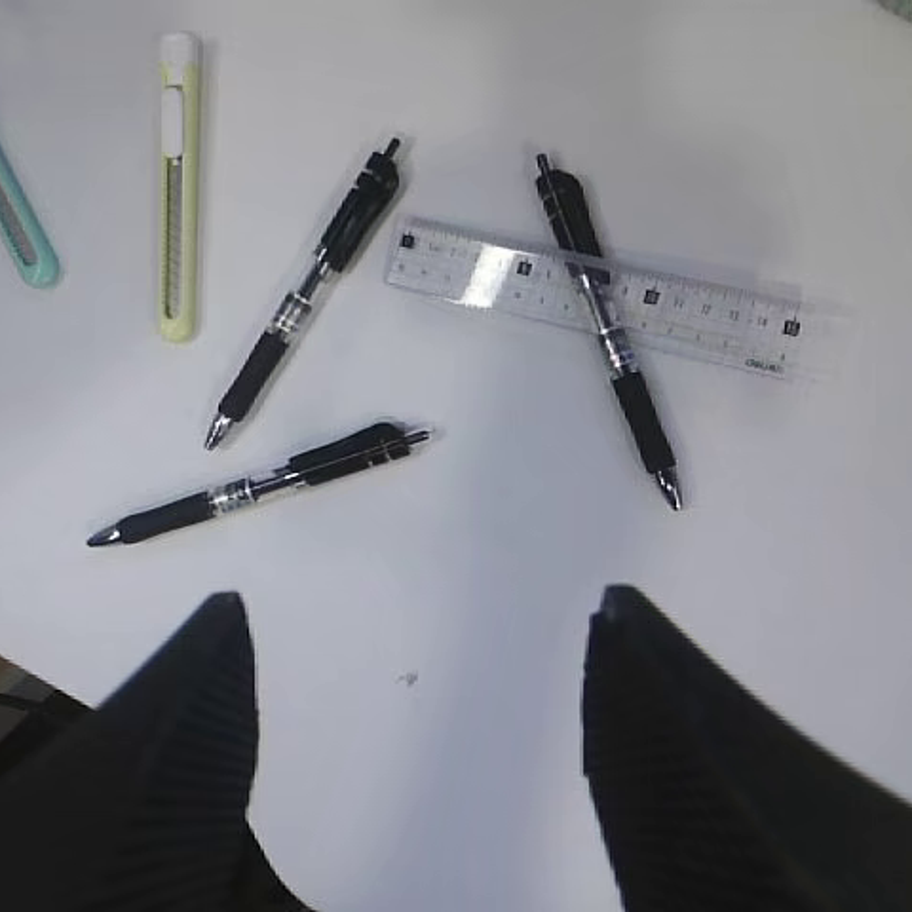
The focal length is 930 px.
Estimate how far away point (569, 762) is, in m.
0.357
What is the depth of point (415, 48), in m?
0.386
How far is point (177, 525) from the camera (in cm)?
38.1
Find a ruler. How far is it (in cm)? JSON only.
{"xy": [764, 333], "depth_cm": 35.1}
